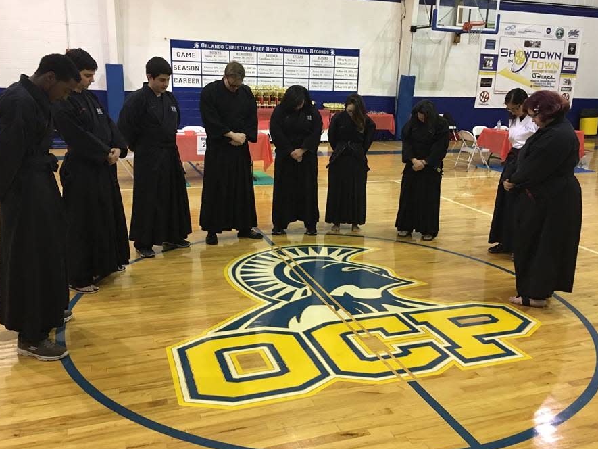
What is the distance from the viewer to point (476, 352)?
325cm

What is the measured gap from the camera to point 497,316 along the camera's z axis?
3769 millimetres

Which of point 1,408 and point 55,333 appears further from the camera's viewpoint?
point 55,333

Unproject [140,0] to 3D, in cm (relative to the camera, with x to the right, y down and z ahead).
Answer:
(-332, -470, 1123)

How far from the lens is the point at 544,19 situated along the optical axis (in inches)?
564

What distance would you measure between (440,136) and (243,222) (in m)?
2.10

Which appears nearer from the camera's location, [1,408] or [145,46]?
[1,408]

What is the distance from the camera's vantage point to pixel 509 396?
279 cm

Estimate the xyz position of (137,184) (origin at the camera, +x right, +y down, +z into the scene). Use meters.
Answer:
(-1.38, -0.34, 4.58)

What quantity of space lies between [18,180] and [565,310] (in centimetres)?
368

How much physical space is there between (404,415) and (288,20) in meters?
11.3

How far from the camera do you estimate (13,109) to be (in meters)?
2.70

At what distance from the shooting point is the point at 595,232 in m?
6.02

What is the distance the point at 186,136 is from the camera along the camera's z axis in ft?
25.5

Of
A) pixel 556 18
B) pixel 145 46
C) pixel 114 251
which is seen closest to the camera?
pixel 114 251

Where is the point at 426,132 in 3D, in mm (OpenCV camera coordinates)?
(1236, -891, 5190)

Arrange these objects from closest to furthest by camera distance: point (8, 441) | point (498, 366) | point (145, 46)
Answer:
point (8, 441)
point (498, 366)
point (145, 46)

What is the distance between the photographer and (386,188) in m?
8.11

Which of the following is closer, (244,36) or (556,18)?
(244,36)

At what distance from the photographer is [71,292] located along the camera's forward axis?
3983 mm

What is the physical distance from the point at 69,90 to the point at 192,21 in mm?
9522

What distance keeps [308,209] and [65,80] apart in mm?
3008

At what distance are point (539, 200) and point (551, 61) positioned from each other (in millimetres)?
12976
